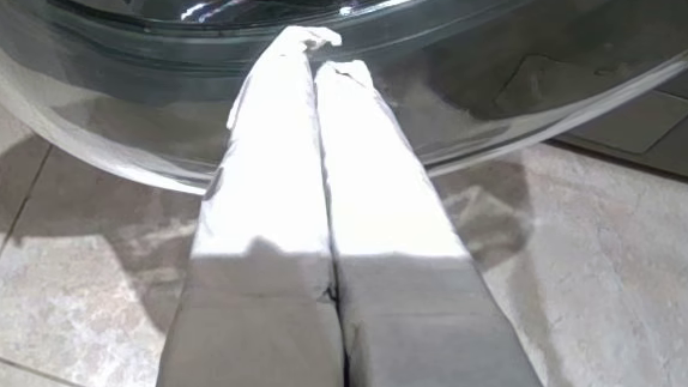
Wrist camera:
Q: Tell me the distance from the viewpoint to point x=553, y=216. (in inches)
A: around 32 inches
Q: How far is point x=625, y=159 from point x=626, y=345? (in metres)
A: around 0.18 metres
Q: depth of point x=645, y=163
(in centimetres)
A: around 82 centimetres
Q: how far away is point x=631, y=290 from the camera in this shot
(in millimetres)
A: around 795 millimetres
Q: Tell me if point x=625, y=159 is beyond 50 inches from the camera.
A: no
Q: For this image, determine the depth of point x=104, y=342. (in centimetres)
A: around 70 centimetres
